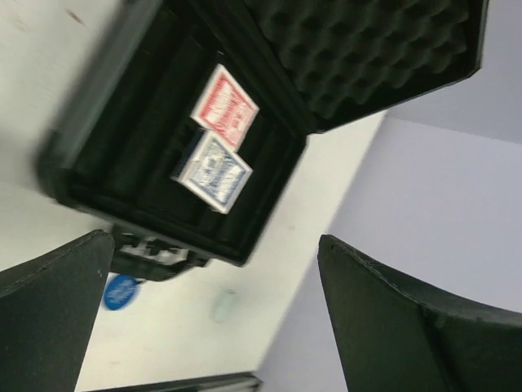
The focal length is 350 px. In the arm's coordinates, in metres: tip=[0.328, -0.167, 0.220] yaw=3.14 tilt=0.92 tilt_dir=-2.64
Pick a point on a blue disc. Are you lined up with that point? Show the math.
Blue disc: at (120, 289)
Spot straight below the gripper: (15, 137)
Gap right in the picture ≈ 0.062 m
Gap up in the picture ≈ -0.197 m
Picture right, in the arm's axes = (cos(yaw), sin(yaw)) = (cos(3.14), sin(3.14)) = (-1.000, 0.002)
Picture up, in the arm's axes = (-sin(yaw), cos(yaw)) = (-0.002, -1.000)
Move = gap right · picture right + gap up · picture up = 0.062 · (-1.000, 0.002) + (-0.197) · (-0.002, -1.000) = (-0.062, 0.197) m
Goal = tip + move = (0.328, -0.167) + (-0.062, 0.197) = (0.266, 0.030) m
Length of the move = √((-0.062)² + 0.197²) = 0.207 m
Lined up (within 0.02 m)? 0.207 ≥ 0.02, so no
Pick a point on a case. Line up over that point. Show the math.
Case: at (329, 60)
Spot straight below the gripper: (15, 137)
Gap right in the picture ≈ 0.325 m
Gap up in the picture ≈ 0.036 m
Picture right, in the arm's axes = (cos(yaw), sin(yaw)) = (cos(3.14), sin(3.14)) = (-1.000, 0.002)
Picture up, in the arm's axes = (-sin(yaw), cos(yaw)) = (-0.002, -1.000)
Move = gap right · picture right + gap up · picture up = 0.325 · (-1.000, 0.002) + 0.036 · (-0.002, -1.000) = (-0.325, -0.035) m
Goal = tip + move = (0.328, -0.167) + (-0.325, -0.035) = (0.003, -0.202) m
Length of the move = √((-0.325)² + (-0.035)²) = 0.327 m
Lined up before moving (within 0.02 m)? 0.327 ≥ 0.02, so no
